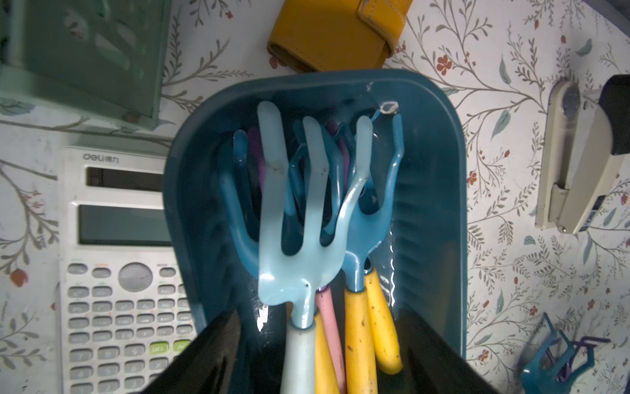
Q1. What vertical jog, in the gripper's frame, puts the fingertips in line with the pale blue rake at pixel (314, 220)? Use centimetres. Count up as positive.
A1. +2.2

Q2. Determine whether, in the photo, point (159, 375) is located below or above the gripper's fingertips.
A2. Below

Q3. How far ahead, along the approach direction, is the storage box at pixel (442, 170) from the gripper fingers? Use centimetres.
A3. 7.7

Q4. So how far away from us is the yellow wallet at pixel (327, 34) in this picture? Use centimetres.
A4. 14.5

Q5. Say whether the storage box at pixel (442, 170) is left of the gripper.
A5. No

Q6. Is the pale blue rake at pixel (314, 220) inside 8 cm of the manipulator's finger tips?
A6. Yes

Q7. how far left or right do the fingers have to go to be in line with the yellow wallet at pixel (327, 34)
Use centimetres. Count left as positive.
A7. -0.9

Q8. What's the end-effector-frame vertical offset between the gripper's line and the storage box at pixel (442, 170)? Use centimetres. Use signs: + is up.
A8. +3.6

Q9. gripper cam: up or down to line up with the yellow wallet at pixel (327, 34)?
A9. up

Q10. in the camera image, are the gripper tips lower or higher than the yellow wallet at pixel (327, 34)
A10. Lower

